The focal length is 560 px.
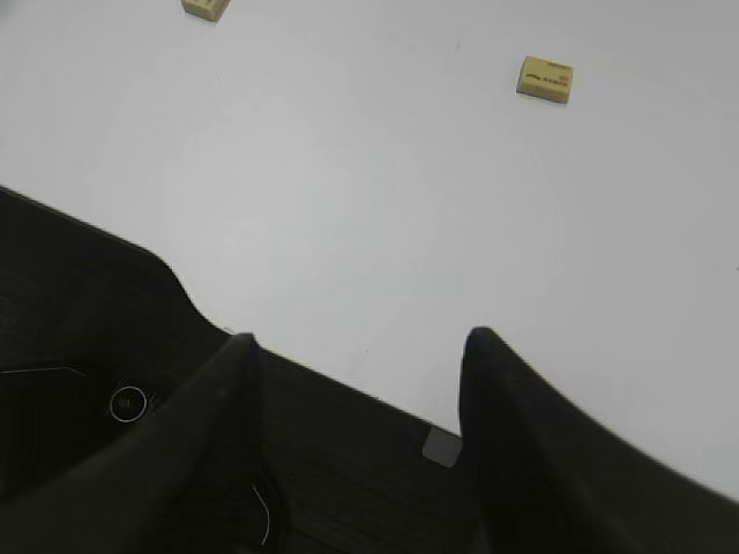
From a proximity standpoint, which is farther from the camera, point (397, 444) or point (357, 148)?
point (397, 444)

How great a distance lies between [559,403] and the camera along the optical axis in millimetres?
89

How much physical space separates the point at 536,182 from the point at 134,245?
9.48 inches

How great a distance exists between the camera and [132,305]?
1004 millimetres

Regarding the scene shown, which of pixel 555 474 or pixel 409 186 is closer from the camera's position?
pixel 555 474

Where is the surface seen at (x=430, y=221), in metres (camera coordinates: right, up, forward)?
(0.035, 0.021, 0.338)

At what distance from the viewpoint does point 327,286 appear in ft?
1.057

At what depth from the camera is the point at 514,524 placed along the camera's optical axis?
8.9 cm

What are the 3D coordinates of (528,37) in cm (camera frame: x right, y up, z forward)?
(10.5, 14.7, 38.3)

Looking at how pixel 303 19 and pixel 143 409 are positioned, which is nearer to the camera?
pixel 303 19

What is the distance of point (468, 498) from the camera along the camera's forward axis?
3.135 ft

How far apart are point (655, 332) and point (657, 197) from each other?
0.085 meters

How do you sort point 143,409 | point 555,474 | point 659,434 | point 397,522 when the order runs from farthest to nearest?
1. point 397,522
2. point 143,409
3. point 659,434
4. point 555,474

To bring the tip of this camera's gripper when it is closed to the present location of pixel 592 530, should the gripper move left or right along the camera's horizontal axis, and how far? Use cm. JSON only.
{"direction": "right", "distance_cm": 2.4}

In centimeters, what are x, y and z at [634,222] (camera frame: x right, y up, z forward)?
(15.9, 2.0, 34.6)

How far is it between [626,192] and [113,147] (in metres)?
0.312

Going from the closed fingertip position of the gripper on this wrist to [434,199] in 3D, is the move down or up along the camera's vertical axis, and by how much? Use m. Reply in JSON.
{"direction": "up", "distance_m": 0.060}

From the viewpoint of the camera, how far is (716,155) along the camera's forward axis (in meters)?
0.364

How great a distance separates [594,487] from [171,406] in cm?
6.1

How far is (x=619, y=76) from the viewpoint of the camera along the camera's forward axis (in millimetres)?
378

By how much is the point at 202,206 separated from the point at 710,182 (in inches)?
12.30

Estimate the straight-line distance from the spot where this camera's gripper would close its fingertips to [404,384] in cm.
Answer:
19.3

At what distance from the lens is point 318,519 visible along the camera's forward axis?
932mm

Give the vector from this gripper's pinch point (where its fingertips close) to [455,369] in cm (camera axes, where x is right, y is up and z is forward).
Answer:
(4.7, -3.8, 19.1)

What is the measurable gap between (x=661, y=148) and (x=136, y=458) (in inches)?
14.65

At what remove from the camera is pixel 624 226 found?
345mm

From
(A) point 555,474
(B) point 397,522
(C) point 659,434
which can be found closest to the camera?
(A) point 555,474
